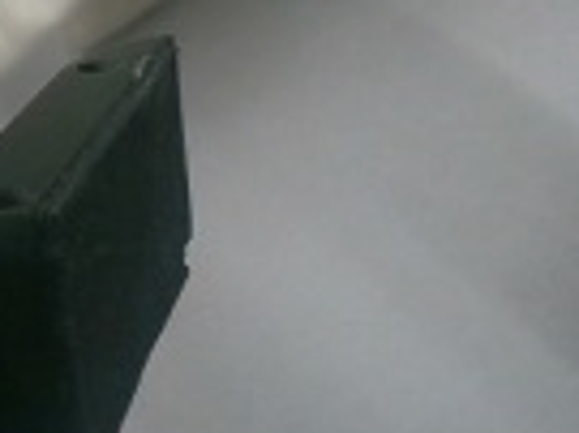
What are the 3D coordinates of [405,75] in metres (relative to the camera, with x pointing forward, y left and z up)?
(0.149, -0.019, 0.023)

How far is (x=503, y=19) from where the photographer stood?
0.14 m

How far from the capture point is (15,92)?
0.575ft

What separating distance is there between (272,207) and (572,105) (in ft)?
0.16

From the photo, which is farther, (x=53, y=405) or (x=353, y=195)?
(x=353, y=195)

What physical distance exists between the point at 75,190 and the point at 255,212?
7.8cm

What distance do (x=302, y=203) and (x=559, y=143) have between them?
0.04 m

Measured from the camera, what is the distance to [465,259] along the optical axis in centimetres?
13.5

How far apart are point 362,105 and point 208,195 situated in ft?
0.10

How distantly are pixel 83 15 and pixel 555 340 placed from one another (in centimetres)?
9.8

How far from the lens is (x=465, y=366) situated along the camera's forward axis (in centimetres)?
13.0

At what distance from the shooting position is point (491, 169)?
0.14m

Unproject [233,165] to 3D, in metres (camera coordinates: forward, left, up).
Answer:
(0.154, 0.009, 0.009)

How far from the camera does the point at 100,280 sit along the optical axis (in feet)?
0.26

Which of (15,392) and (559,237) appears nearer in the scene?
(15,392)

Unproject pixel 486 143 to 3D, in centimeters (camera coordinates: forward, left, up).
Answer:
(14.0, -3.0, 1.1)

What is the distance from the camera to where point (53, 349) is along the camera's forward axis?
0.07 metres

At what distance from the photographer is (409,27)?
15.1cm

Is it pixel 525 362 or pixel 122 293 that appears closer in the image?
pixel 122 293

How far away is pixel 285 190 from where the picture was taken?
150mm
